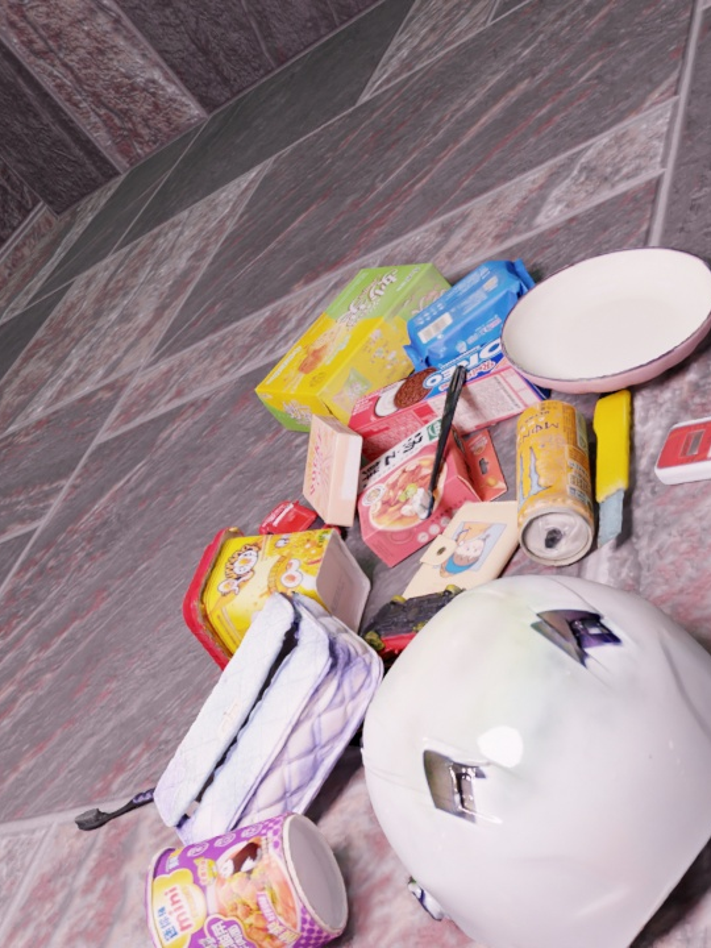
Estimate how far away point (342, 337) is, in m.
1.32
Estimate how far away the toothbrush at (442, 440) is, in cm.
105.1
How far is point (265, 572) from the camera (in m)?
0.98
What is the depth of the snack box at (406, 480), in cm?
108.2
